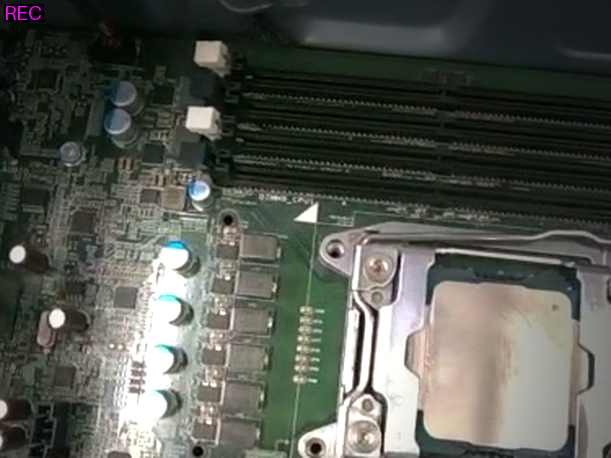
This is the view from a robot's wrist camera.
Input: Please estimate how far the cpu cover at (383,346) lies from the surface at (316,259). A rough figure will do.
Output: They're about 3 cm apart.
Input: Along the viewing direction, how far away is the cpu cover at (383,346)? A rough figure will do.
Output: Approximately 18 cm.
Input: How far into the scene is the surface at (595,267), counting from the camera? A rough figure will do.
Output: The camera is 18 cm from the surface at (595,267).
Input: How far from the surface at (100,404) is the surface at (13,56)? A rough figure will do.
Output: That's roughly 11 cm.
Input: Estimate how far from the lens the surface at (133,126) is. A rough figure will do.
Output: Roughly 19 cm.
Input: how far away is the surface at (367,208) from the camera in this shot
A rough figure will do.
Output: That's 19 cm.
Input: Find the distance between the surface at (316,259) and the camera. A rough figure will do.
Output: Estimated at 19 cm.
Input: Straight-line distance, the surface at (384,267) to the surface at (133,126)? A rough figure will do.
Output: Somewhere around 8 cm.
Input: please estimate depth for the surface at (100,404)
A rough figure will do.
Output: 18 cm or so.
